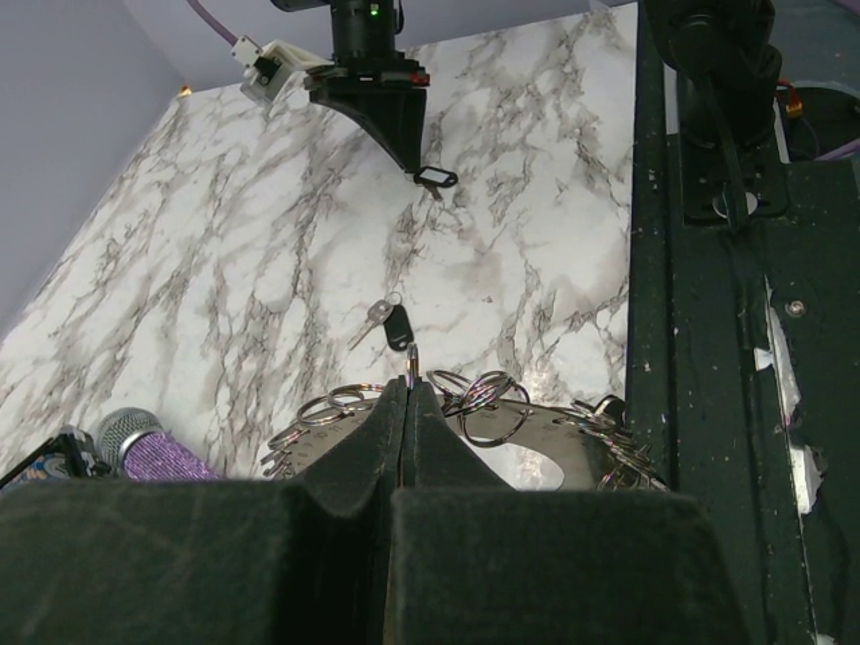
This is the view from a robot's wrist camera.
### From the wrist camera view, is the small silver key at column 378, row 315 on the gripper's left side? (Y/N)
Y.

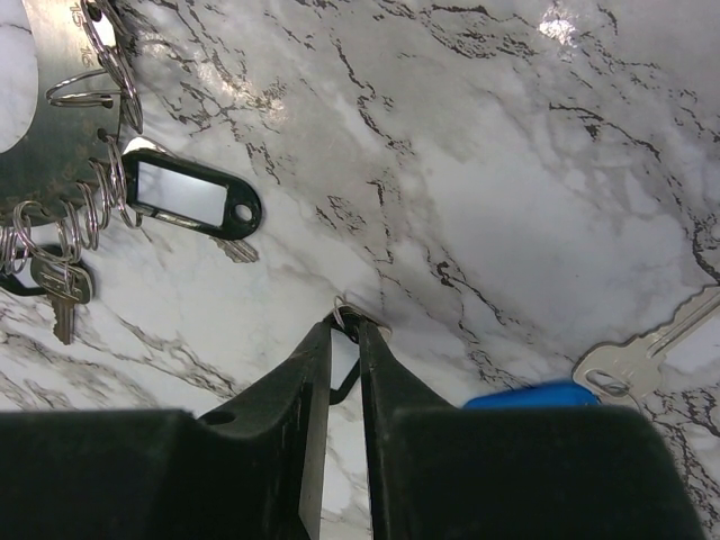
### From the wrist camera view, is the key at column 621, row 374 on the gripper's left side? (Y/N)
N.

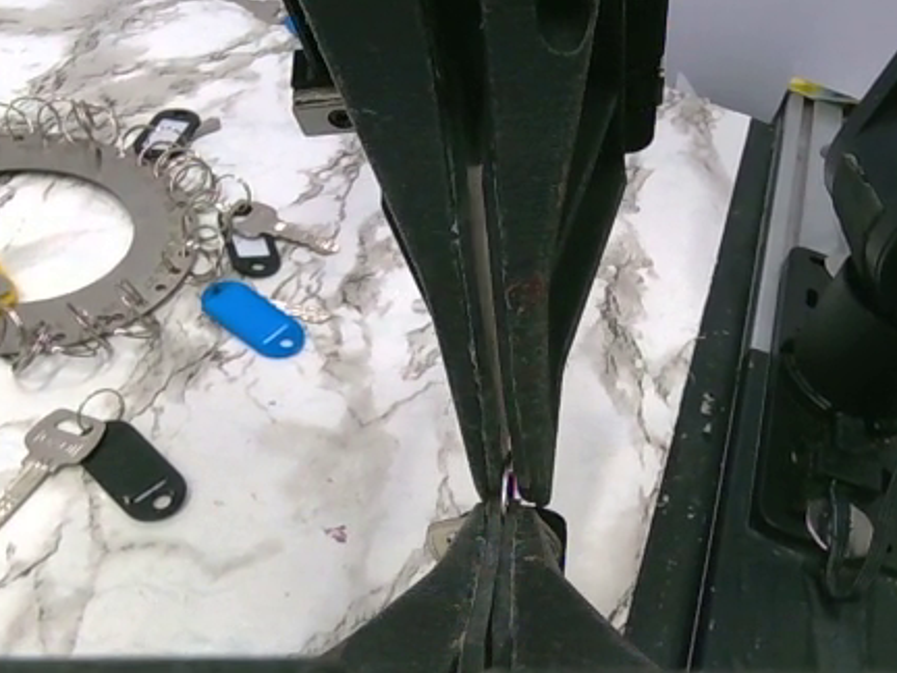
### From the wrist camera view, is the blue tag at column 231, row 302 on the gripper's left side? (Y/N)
Y.

